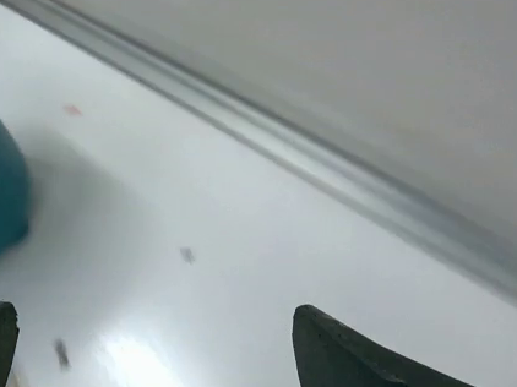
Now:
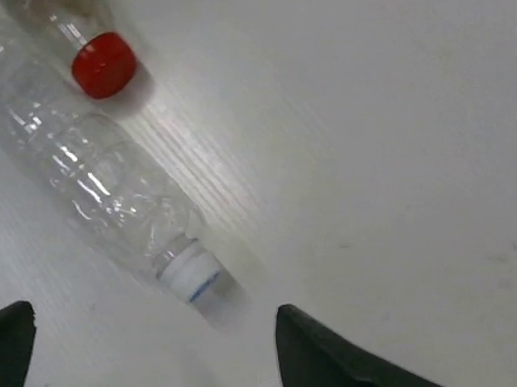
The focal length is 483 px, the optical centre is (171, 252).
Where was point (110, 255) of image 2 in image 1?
out of view
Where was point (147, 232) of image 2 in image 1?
out of view
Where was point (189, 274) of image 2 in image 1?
out of view
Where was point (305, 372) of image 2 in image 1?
on the gripper
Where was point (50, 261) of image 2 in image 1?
out of view
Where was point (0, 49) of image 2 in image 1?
out of view
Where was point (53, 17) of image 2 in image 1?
out of view
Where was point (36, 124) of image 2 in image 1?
out of view
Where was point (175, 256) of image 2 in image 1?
out of view
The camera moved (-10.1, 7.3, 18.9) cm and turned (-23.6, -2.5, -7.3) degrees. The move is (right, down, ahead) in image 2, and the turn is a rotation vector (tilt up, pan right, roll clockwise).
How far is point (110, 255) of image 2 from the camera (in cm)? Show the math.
In image 1: out of view, so can't triangulate
Depth by eye ≈ 30.1 cm
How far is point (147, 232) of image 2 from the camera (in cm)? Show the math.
In image 1: out of view, so can't triangulate
Depth by eye ≈ 27.4 cm
